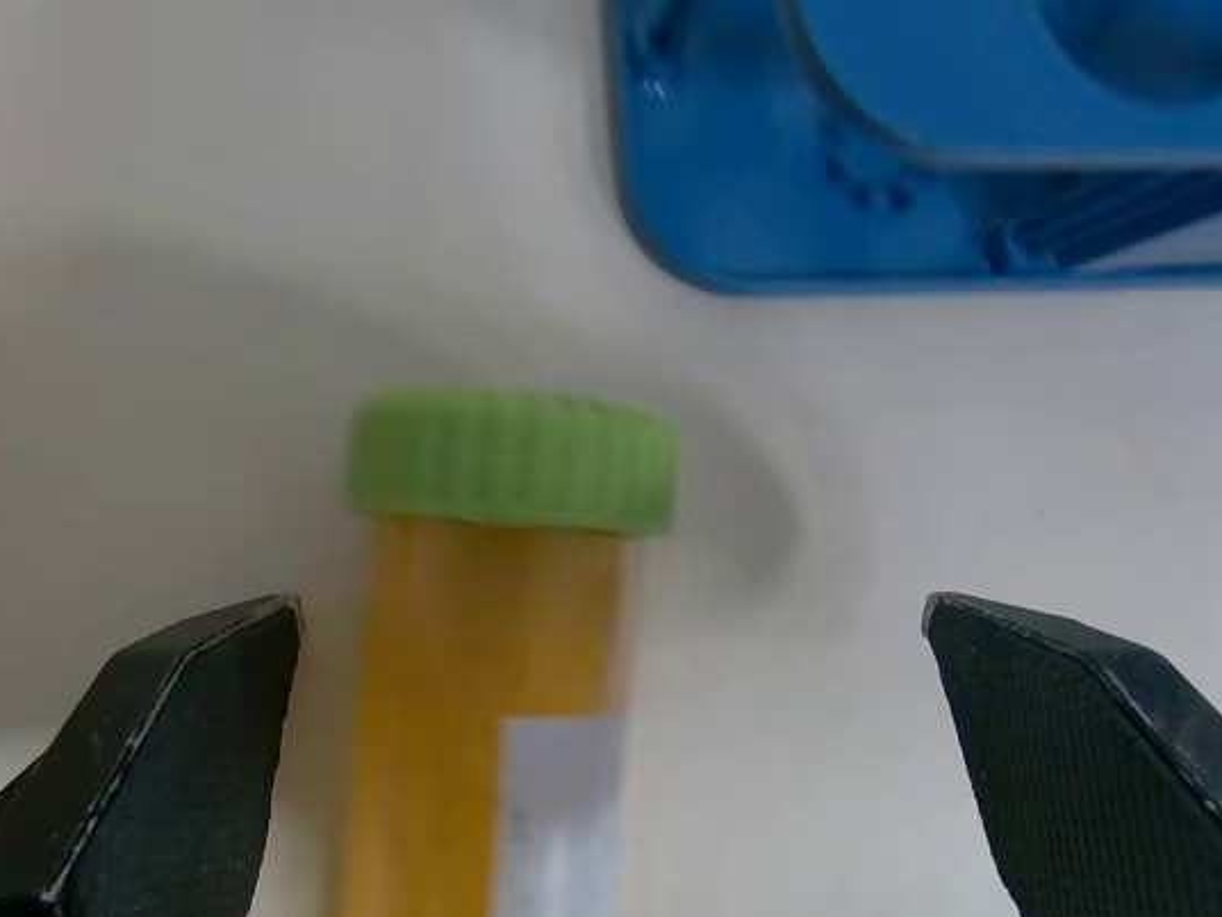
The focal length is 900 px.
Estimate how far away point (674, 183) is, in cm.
11.3
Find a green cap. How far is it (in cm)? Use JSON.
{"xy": [481, 456], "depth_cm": 8.5}
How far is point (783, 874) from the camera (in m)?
0.120
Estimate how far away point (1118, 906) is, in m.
0.070
